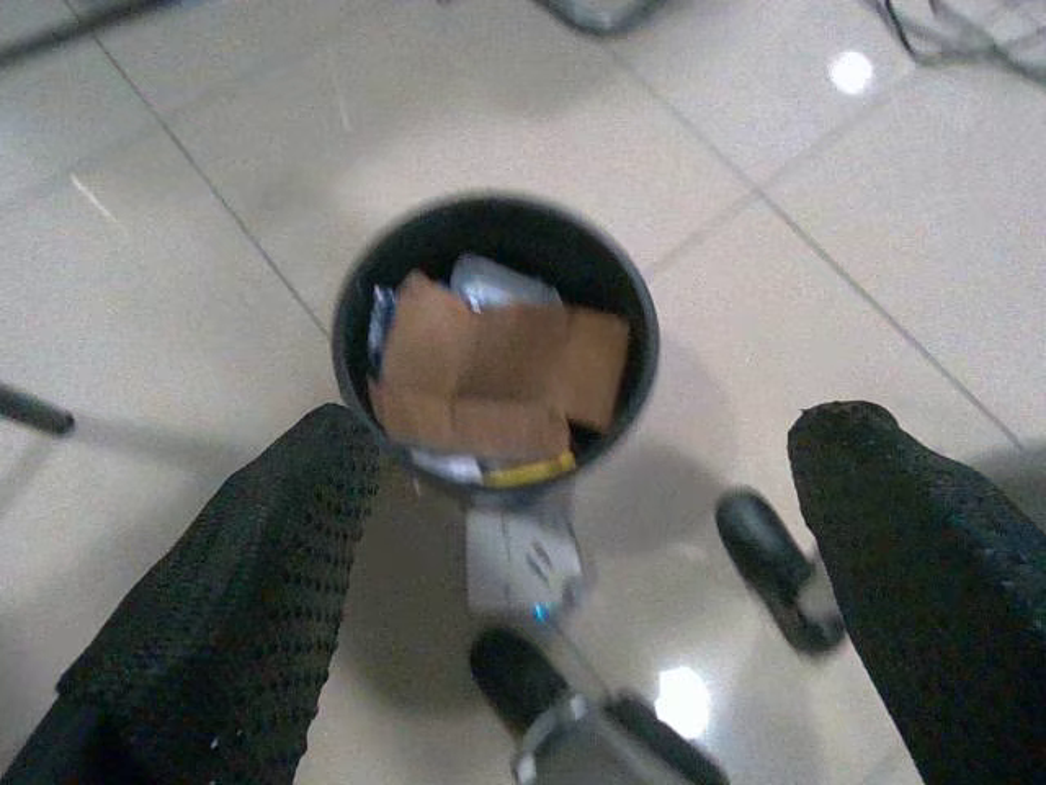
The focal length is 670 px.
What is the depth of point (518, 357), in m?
0.573
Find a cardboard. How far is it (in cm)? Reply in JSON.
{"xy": [496, 383], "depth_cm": 57.3}
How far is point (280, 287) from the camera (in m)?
0.761
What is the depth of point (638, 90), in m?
0.884
